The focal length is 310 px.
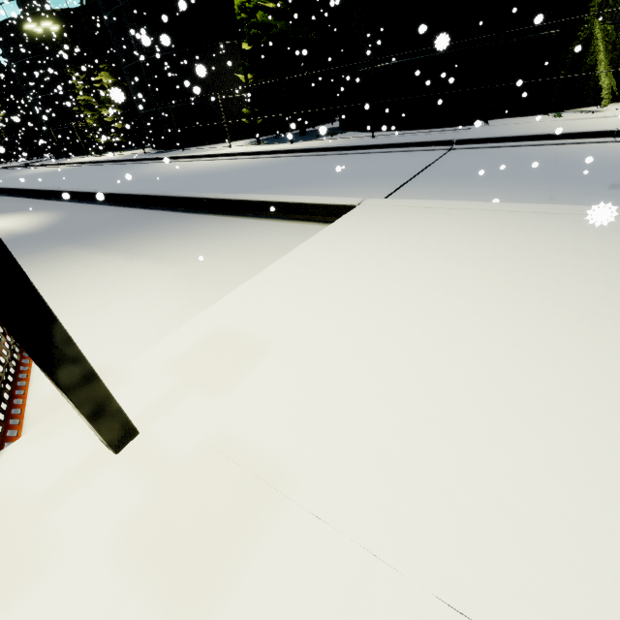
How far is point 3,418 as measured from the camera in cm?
265

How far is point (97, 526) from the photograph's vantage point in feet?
5.52

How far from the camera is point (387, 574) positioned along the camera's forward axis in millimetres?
1364

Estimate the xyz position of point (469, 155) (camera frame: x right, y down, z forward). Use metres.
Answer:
(4.99, -4.84, 9.71)

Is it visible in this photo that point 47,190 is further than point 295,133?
No

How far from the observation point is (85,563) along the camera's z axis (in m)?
1.55

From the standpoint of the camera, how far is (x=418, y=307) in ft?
9.77

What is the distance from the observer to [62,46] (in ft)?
96.9

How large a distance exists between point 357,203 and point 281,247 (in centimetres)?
172

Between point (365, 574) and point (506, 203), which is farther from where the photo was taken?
point (506, 203)

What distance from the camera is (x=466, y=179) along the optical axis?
746cm

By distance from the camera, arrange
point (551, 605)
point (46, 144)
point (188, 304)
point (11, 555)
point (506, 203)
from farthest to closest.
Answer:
point (46, 144)
point (506, 203)
point (188, 304)
point (11, 555)
point (551, 605)

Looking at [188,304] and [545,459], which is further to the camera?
[188,304]

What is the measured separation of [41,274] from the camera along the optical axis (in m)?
5.51

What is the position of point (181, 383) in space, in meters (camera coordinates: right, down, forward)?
(-1.04, 0.59, 2.52)

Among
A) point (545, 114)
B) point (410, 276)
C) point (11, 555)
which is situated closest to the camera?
point (11, 555)

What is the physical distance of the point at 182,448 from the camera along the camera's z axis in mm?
2021

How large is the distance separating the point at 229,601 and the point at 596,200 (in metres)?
7.35

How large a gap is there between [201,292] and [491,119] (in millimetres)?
16361

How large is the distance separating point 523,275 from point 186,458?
137 inches

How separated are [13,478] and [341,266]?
340 cm

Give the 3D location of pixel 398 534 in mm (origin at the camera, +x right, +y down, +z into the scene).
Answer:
(424, 1072, 1481)

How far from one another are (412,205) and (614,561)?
16.7 ft
